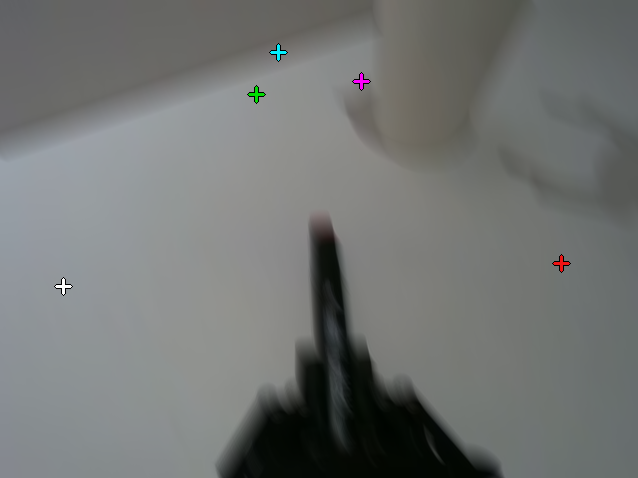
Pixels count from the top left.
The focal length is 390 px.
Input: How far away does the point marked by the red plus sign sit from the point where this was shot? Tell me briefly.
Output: Somewhere near 8.6 inches.
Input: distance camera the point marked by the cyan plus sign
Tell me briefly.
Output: Depth: 14.3 inches.
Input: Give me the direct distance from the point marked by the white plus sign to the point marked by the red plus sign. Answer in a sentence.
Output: They're about 10.4 inches apart.
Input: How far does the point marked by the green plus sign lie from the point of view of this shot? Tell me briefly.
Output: Depth: 12.5 inches.
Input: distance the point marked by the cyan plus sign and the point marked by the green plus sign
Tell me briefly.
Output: Around 2.9 inches, point to point.
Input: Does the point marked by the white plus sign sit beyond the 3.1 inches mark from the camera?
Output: Yes
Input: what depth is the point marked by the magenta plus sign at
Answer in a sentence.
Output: It's roughly 13.1 inches from the lens.
